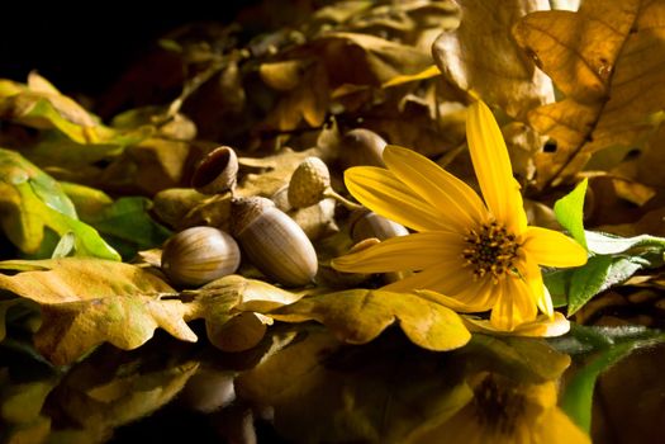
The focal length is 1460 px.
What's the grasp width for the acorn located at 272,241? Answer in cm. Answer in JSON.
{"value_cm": 1.5}
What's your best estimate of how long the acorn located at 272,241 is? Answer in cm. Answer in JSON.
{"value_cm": 2.9}
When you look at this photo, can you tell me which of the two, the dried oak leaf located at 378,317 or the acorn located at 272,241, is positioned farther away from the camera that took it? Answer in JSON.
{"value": "acorn"}
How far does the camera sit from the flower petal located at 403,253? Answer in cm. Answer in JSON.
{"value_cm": 35.5}
